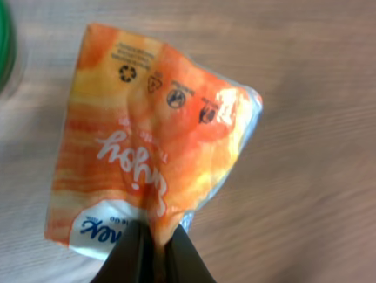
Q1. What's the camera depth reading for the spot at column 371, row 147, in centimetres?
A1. 31.7cm

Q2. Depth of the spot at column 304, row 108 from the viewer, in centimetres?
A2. 26.5cm

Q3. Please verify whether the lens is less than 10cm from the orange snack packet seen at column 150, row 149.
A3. yes

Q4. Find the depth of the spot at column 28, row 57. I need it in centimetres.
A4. 15.8cm

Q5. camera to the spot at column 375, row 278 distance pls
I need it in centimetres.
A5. 36.5cm

